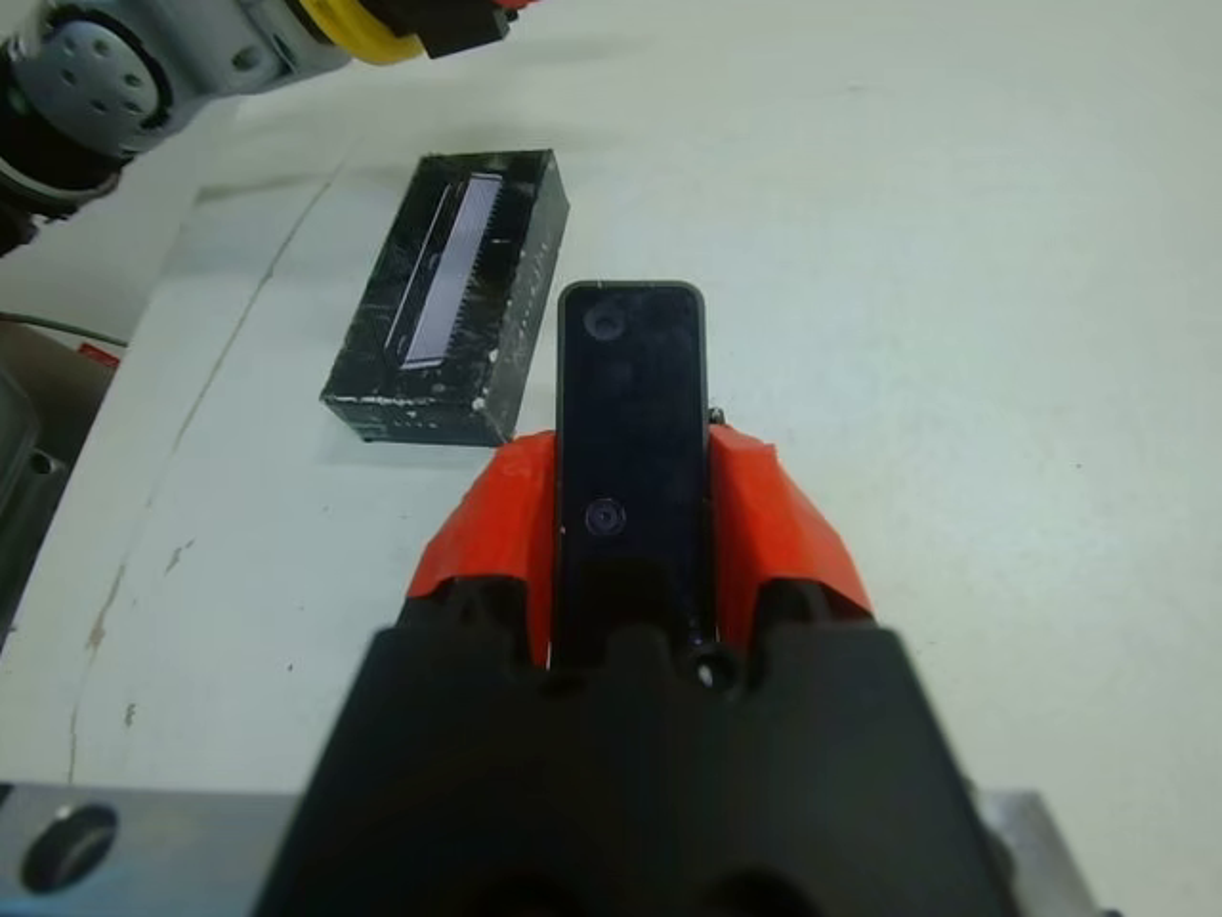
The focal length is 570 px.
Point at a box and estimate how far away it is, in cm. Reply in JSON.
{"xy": [430, 367], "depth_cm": 16.8}
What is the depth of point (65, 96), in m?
0.18
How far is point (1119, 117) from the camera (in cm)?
20.5
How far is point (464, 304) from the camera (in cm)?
17.7
